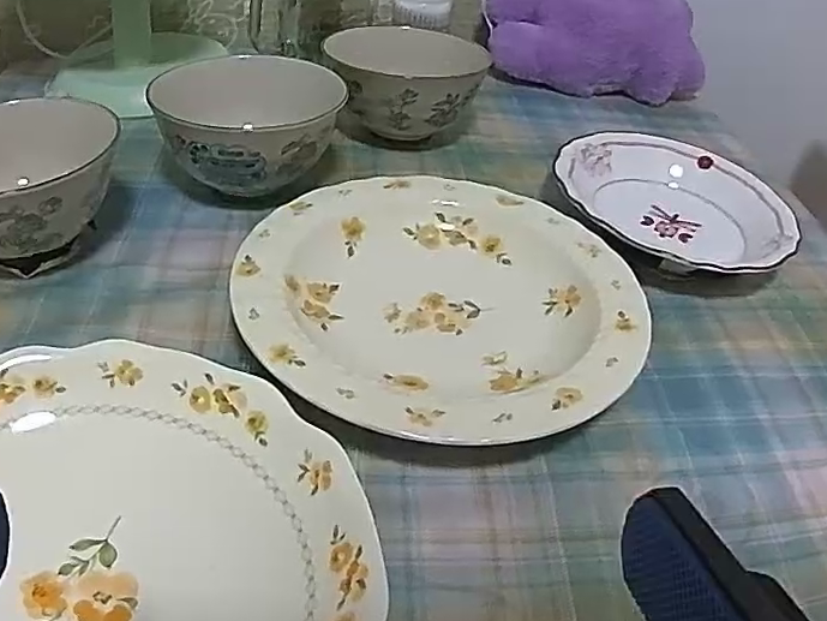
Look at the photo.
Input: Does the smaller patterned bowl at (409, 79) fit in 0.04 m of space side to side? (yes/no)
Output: No
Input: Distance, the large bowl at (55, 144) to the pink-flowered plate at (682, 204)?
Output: ~42.8 cm
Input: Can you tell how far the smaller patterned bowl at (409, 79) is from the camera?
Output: ~48.2 cm
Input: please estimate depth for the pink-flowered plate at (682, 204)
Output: ~48.3 cm
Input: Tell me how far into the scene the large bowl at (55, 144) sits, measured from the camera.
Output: ~43.0 cm
